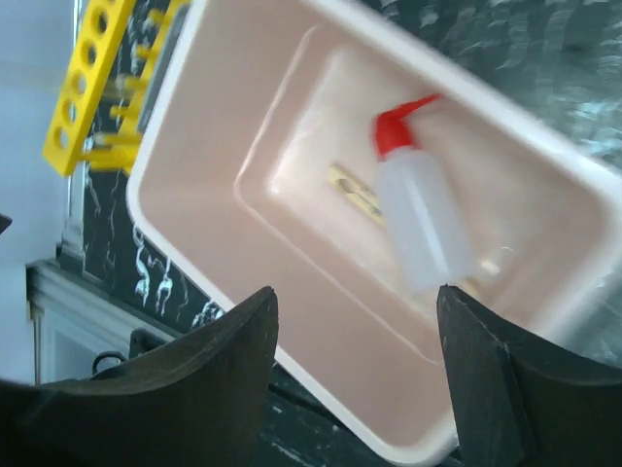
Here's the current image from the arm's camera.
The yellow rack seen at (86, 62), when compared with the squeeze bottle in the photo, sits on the left.
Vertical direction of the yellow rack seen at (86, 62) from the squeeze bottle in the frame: up
